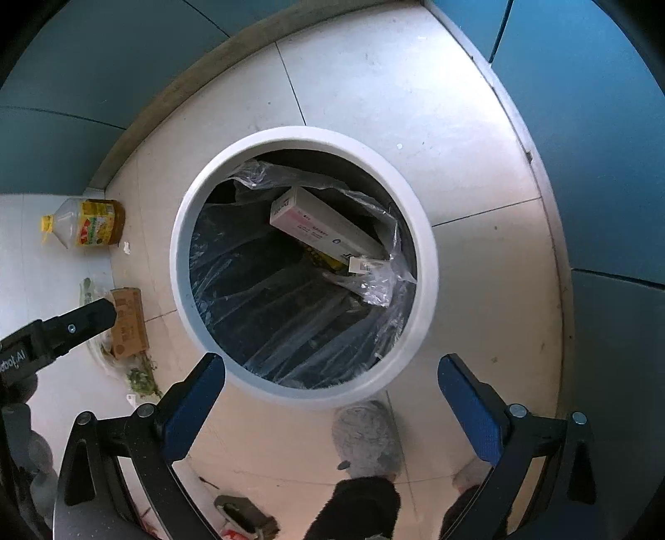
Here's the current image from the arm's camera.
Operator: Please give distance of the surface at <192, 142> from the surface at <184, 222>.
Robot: 45.8 cm
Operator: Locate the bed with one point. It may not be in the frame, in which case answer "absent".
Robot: absent
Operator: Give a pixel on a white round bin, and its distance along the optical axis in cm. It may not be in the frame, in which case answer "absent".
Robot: <305, 391>, 20.4 cm
